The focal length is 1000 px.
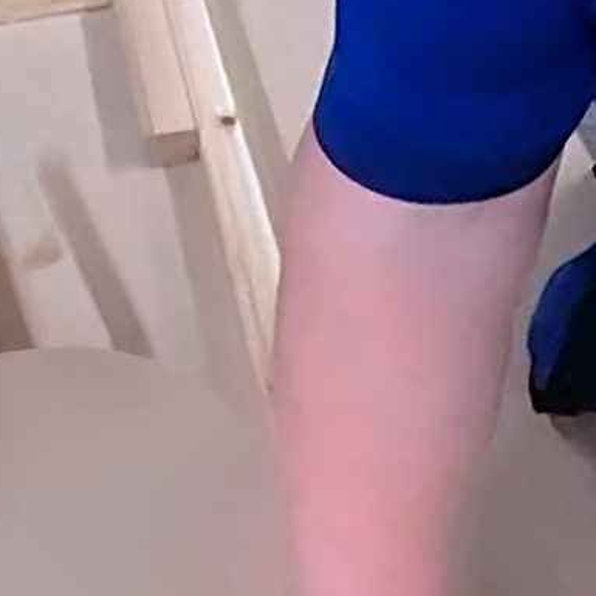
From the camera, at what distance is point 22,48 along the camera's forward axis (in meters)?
0.79

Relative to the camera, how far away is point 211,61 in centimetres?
73.4

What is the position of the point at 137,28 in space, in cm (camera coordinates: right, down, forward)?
(-12.4, -20.7, 76.0)

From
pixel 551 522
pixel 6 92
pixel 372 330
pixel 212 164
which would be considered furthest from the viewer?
pixel 6 92

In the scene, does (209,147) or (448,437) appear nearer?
(448,437)

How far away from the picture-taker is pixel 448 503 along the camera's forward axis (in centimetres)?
36.2

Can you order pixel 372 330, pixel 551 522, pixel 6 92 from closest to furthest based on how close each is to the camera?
1. pixel 372 330
2. pixel 551 522
3. pixel 6 92

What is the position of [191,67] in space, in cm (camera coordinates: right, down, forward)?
(-7.9, -17.0, 73.0)

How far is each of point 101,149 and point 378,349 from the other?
43.9cm

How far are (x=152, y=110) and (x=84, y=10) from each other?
0.575 feet

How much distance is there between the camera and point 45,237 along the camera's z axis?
621mm

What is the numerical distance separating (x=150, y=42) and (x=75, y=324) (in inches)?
10.13

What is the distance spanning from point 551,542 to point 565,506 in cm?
2.3

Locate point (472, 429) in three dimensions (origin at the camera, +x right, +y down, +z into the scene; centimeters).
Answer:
(6.1, 4.6, 35.5)

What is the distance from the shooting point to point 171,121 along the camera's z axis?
69.0 cm

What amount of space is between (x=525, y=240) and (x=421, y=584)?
133 mm

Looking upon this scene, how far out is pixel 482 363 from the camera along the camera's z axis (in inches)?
13.67

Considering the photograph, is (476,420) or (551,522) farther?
(551,522)

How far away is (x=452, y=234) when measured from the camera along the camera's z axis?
32.3 centimetres

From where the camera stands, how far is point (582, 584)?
1.798 feet

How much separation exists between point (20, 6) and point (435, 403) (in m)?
0.59

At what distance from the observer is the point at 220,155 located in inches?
26.97

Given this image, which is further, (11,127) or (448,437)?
(11,127)
